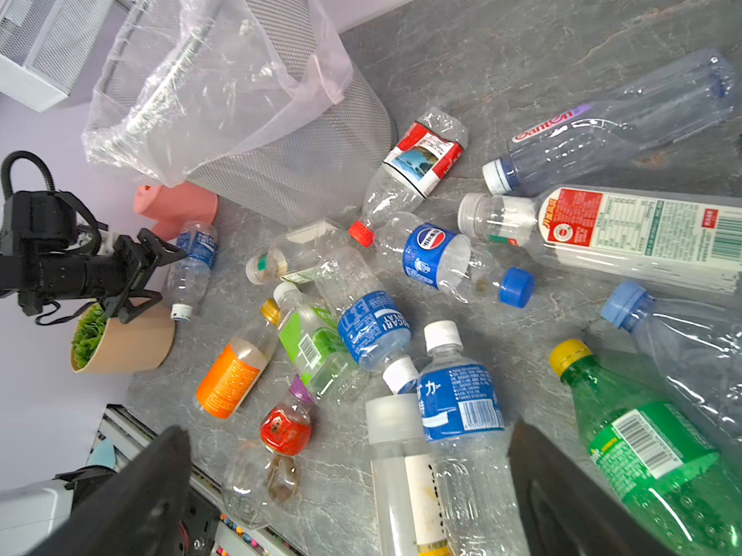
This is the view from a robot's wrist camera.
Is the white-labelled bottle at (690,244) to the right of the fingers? Yes
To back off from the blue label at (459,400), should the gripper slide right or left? Left
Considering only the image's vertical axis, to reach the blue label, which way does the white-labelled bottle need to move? Down
